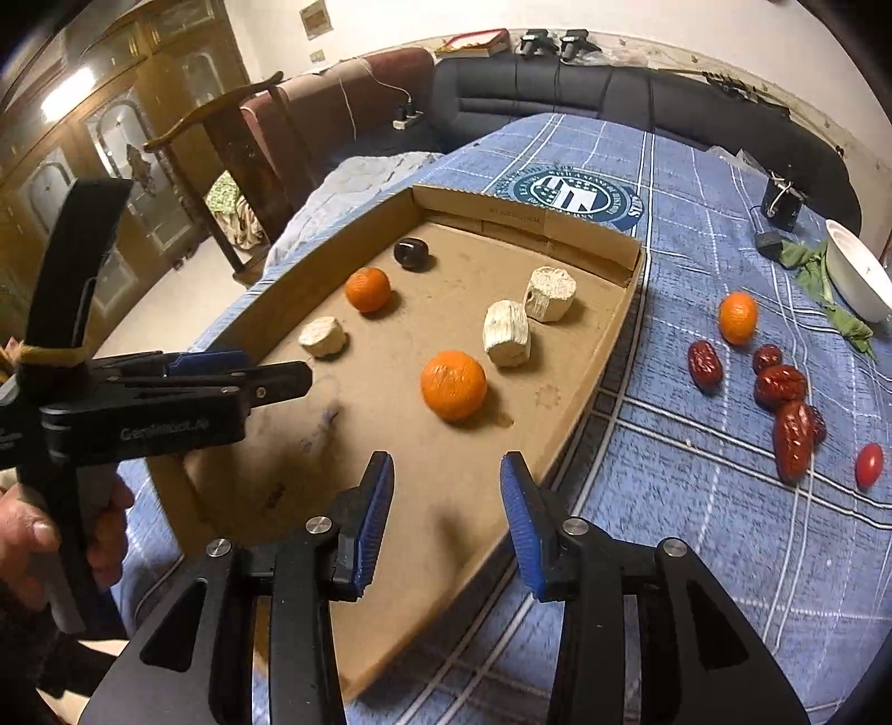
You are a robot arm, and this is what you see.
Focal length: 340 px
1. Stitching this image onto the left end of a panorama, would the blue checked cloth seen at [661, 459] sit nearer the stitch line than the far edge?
yes
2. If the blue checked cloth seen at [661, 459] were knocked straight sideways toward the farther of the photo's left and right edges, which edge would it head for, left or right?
left
